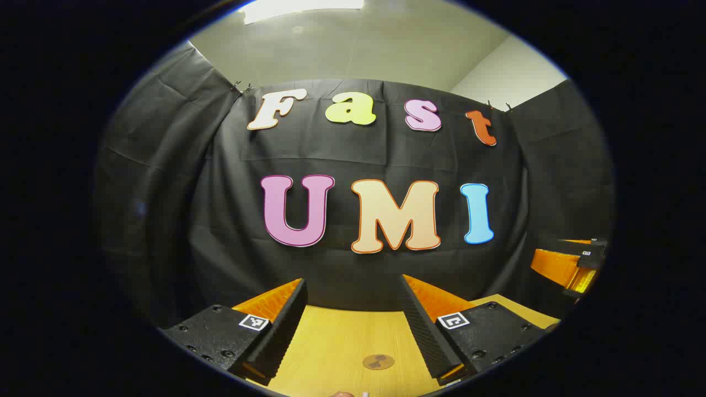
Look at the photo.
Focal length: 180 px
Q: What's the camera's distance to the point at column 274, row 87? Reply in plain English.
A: The point at column 274, row 87 lies at roughly 79.7 cm from the camera.
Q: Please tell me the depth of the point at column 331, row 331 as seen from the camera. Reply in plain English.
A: From the viewpoint of this photo, the point at column 331, row 331 is 41.9 cm away.
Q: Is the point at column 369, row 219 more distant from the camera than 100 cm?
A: No
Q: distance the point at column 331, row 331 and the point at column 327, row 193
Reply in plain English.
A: The straight-line distance between the point at column 331, row 331 and the point at column 327, row 193 is 54.4 cm.
